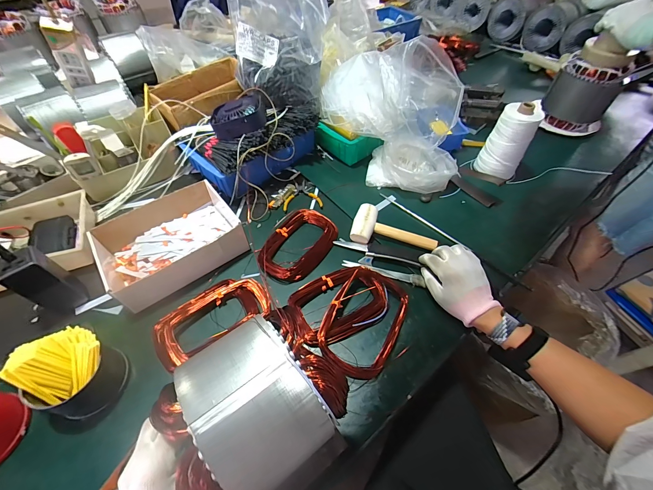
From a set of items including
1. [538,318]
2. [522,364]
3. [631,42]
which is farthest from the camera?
[538,318]

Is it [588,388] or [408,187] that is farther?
[408,187]

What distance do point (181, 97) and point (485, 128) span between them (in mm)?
903

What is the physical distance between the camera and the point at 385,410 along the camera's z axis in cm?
43.6

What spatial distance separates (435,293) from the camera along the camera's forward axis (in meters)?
0.53

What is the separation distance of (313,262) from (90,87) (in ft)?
2.48

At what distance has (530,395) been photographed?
748 millimetres

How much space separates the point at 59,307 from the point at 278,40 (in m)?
0.71

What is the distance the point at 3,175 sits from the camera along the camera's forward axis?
0.69 metres

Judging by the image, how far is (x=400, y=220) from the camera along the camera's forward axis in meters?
0.67

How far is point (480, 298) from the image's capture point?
0.50 metres

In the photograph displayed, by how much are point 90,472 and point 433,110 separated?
3.176 feet

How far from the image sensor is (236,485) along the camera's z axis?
247mm

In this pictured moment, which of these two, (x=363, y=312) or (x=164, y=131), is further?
(x=164, y=131)

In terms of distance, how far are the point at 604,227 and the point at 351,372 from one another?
110.6cm

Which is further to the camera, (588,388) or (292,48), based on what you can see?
(292,48)

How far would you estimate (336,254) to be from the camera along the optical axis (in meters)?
0.61

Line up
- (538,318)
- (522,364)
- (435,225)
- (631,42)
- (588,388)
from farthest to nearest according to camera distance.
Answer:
1. (538,318)
2. (631,42)
3. (435,225)
4. (522,364)
5. (588,388)

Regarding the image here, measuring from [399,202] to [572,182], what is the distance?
51.5cm

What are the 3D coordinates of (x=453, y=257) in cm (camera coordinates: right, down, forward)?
(22.3, 2.2, 50.9)

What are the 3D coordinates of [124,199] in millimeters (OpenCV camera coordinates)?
(-480, -107, 689)

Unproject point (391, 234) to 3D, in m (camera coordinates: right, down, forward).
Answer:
(0.136, -0.021, 0.612)

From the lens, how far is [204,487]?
24.3 cm
